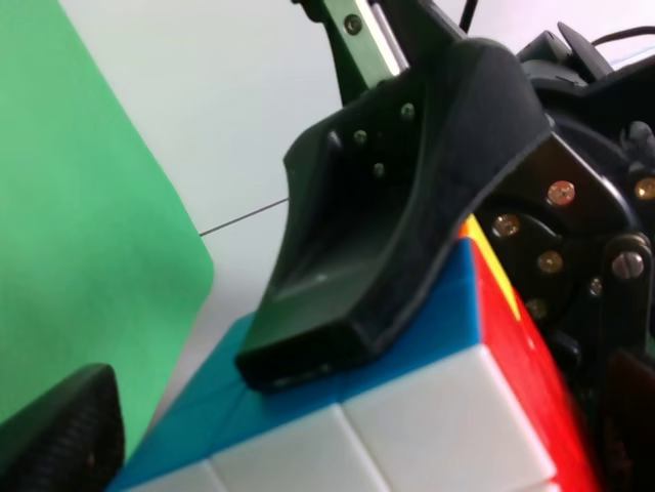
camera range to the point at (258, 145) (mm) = 634
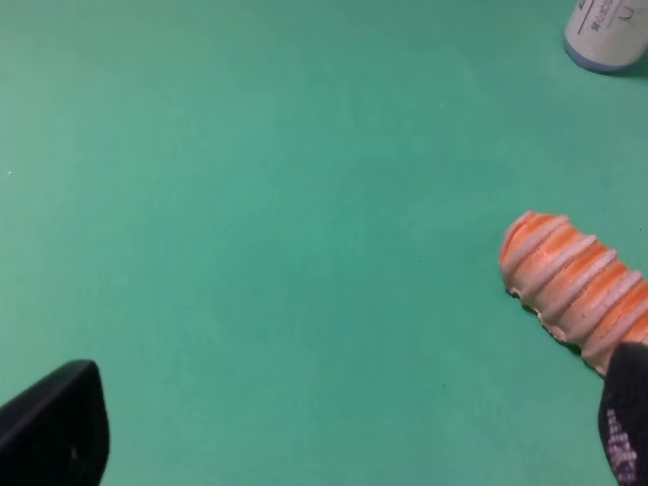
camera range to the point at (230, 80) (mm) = 482
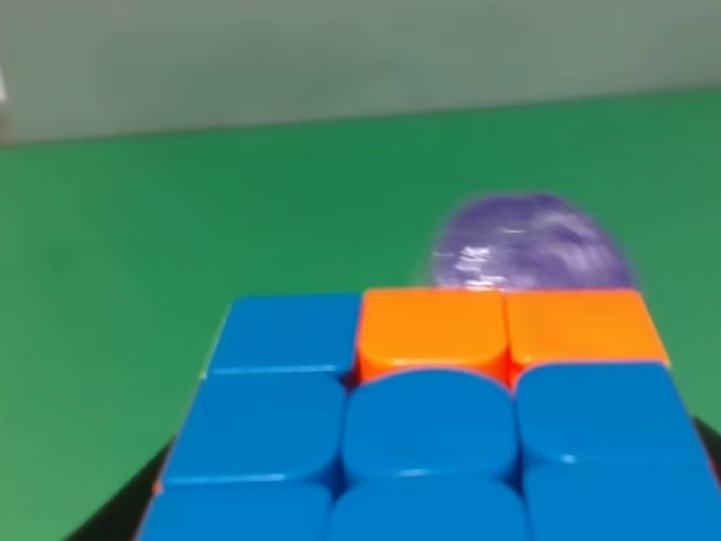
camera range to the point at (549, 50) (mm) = 490
